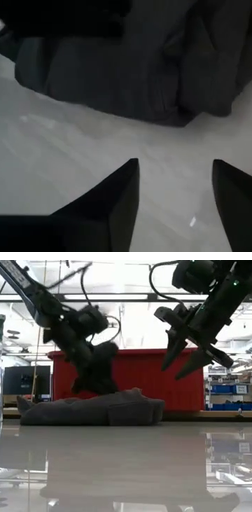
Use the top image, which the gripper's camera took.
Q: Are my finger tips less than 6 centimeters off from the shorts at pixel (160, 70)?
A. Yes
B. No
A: B.
